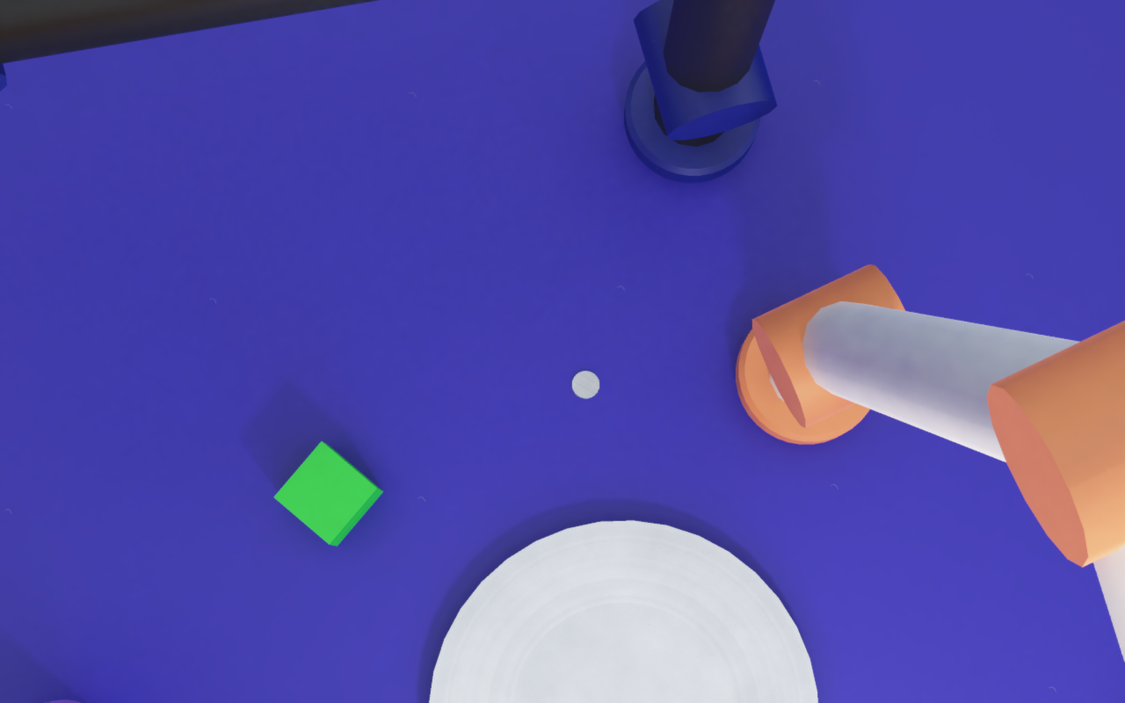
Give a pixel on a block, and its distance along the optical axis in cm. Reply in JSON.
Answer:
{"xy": [328, 494], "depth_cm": 143.0}

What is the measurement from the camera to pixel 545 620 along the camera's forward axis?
1464 mm

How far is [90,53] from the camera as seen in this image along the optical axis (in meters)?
1.516

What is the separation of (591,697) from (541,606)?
7.1 centimetres

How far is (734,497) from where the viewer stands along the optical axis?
1479 mm

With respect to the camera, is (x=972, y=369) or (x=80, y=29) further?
(x=80, y=29)

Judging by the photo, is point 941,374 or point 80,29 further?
point 80,29

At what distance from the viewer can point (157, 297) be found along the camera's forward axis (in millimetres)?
1496

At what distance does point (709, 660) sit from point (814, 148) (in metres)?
0.372

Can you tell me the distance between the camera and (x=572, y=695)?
1460mm

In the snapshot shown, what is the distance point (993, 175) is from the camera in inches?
59.25

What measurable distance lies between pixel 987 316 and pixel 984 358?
600 millimetres

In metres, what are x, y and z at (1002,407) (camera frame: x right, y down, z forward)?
(0.165, 0.021, 0.786)

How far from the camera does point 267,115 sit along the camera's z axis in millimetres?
1511

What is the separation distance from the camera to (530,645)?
1.463 metres

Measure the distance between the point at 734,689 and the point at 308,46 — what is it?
549 millimetres

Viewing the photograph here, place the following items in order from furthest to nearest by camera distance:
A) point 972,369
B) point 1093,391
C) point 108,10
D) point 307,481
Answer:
point 307,481 > point 108,10 > point 972,369 > point 1093,391

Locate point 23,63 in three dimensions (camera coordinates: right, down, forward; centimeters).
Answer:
(-38.9, -20.7, 151.5)
